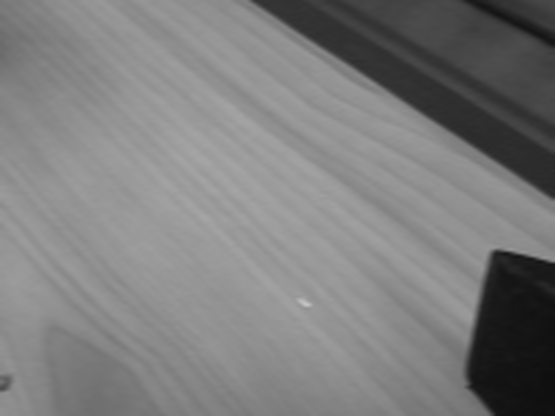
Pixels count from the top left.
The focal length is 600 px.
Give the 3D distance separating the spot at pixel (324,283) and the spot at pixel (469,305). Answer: My estimate is 0.037 m.
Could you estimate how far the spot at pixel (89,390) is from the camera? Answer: 0.136 m or so.
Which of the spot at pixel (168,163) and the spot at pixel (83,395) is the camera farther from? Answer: The spot at pixel (168,163) lies farther out.
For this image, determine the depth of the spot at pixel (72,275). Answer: I'd estimate 0.155 m.
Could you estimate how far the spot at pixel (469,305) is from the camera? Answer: Its depth is about 0.162 m.
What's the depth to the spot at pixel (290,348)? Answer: Estimated at 0.149 m.
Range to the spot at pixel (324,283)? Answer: The camera is 0.162 m from the spot at pixel (324,283).
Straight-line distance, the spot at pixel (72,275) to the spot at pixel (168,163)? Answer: Just about 0.048 m.
